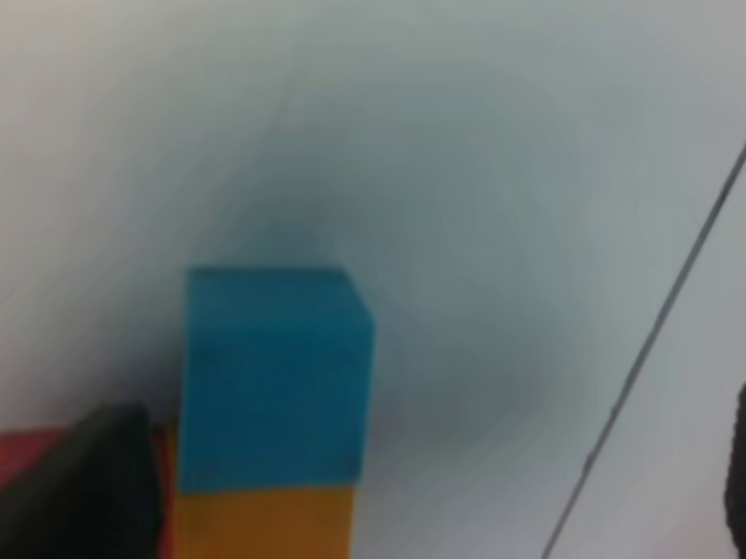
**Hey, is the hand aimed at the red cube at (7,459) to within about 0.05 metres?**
no

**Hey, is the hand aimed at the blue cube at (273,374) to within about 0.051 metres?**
yes

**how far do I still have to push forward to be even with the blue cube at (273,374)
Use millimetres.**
48 millimetres

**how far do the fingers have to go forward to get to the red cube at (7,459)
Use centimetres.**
6.1 centimetres

